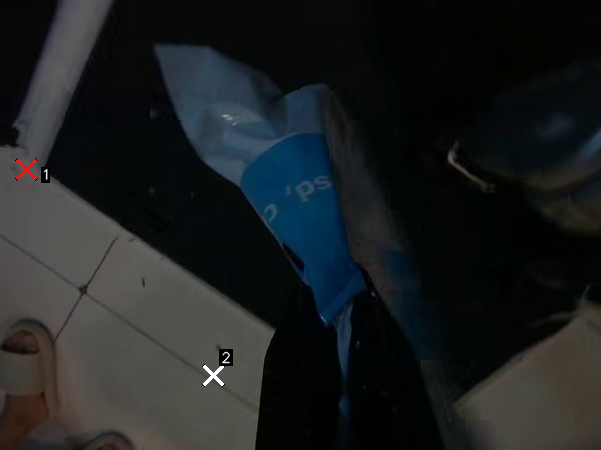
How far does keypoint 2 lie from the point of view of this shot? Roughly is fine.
772 millimeters.
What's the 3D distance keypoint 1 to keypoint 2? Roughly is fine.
544 millimeters.
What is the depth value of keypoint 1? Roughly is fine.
732 millimeters.
